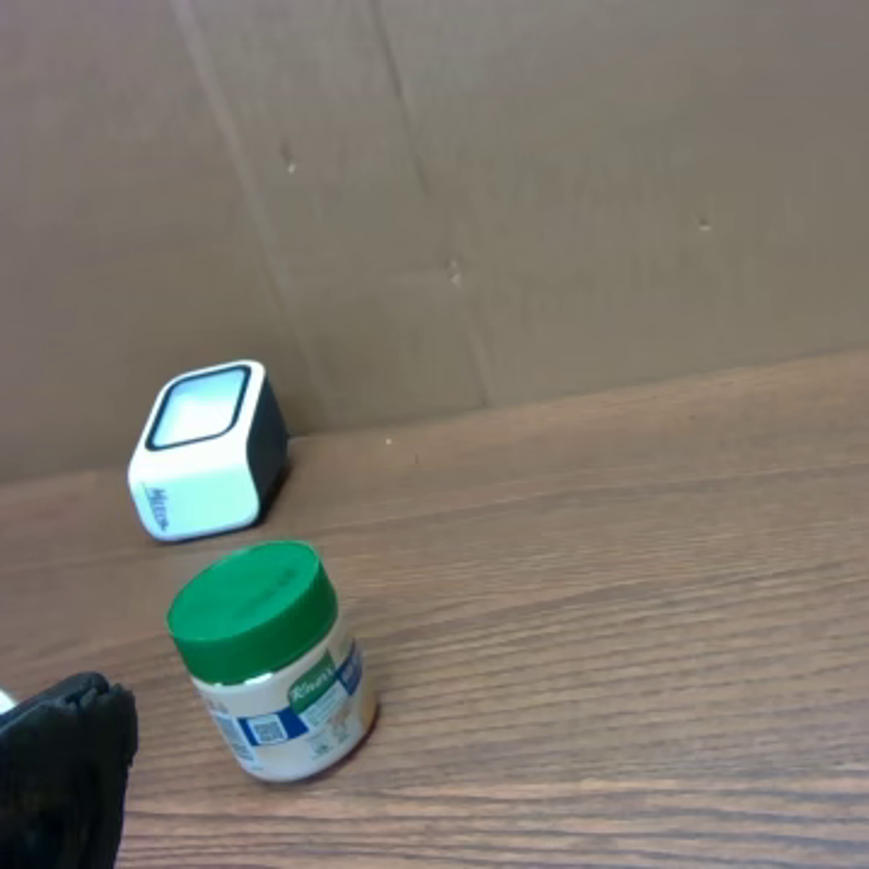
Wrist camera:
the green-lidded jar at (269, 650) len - 3.9 in.
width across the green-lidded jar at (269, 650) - 2.5 in.
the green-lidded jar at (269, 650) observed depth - 12.0 in.
